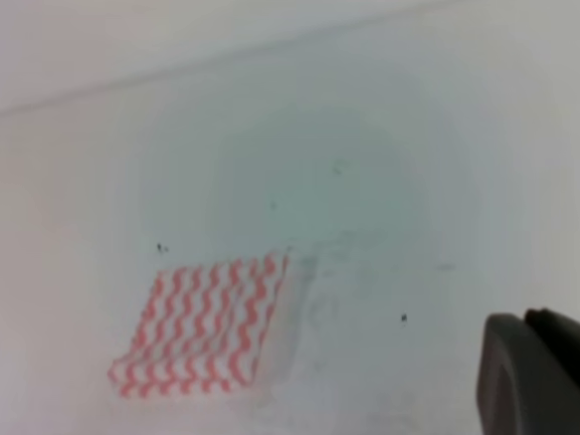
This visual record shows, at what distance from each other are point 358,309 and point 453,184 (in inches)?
4.83

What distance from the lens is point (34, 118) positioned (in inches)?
30.62

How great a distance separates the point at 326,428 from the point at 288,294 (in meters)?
0.102

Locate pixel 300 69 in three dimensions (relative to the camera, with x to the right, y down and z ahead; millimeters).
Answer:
(12, -157, 645)

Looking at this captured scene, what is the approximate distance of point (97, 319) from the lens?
1.373 ft

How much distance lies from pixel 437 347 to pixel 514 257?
0.250ft

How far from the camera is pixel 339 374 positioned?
1.053 ft

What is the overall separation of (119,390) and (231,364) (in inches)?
2.80

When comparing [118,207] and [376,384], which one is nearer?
[376,384]

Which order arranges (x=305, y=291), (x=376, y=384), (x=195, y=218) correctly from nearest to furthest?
(x=376, y=384) < (x=305, y=291) < (x=195, y=218)

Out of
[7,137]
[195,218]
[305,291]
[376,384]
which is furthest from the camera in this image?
[7,137]

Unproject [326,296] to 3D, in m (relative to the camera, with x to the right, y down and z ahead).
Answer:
(0.023, 0.048, 0.370)

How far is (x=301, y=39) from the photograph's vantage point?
2.288 feet

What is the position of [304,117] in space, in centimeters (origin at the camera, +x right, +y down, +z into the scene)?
(1.4, -9.1, 55.8)

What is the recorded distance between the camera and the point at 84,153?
0.649 metres

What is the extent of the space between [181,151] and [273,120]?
0.305 feet

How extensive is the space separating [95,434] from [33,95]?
0.591 meters

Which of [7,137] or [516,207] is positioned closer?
[516,207]

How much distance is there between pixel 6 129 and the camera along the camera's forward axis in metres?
0.778

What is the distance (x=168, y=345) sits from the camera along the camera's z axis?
1.220 ft

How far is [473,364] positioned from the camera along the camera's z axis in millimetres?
301

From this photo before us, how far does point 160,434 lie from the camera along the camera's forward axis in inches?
12.72

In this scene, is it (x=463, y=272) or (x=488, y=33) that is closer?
(x=463, y=272)
